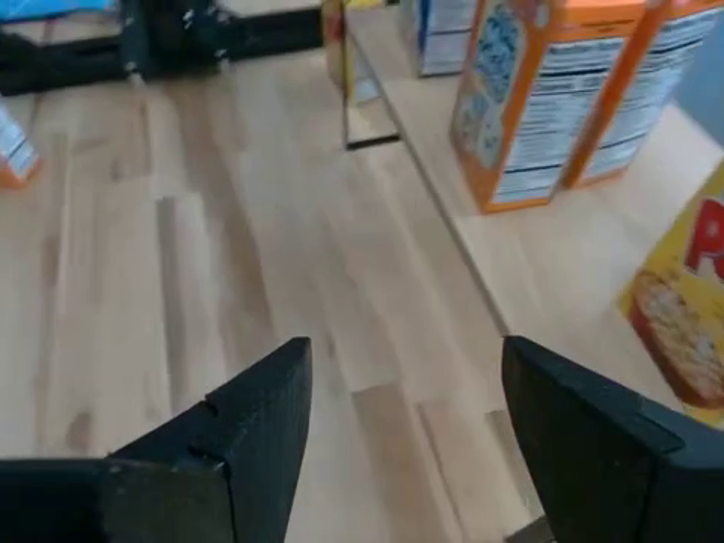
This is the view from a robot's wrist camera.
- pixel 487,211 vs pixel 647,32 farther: pixel 487,211
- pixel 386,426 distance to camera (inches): 14
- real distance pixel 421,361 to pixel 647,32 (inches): 10
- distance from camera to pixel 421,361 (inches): 15
